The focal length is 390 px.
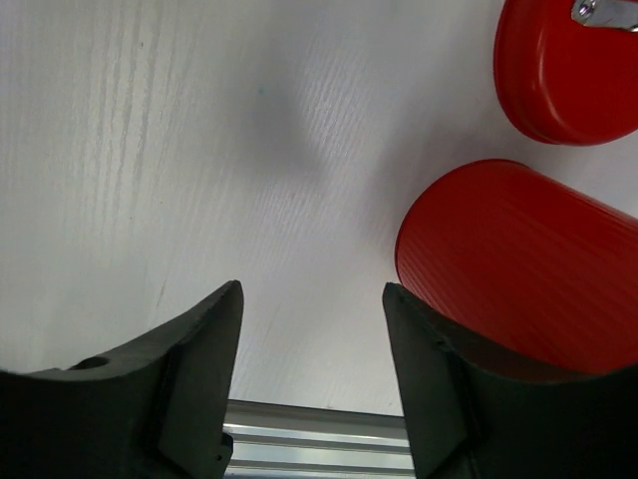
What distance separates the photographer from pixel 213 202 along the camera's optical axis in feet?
0.647

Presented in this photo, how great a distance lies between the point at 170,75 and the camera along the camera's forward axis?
0.167 m

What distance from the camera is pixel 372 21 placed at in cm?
17.2

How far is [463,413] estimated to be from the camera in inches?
2.82

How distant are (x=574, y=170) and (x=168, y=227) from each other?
9.29 inches

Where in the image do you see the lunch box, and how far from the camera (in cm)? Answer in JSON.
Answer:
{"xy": [519, 259], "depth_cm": 14.9}

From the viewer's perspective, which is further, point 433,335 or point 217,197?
point 217,197

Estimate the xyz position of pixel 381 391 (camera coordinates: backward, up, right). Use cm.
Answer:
(-29.1, -11.2, 4.6)

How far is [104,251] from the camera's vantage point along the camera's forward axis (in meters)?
0.198

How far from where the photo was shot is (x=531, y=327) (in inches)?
5.12

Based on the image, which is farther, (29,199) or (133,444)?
(29,199)

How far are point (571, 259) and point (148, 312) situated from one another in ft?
0.682

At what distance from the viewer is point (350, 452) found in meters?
0.320

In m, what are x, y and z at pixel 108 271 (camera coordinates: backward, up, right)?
(-0.204, -0.015, -0.112)

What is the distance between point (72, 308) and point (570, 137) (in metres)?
0.280

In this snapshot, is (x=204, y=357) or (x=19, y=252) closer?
(x=204, y=357)

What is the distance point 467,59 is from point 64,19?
0.176 metres

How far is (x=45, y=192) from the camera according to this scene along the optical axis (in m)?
0.179
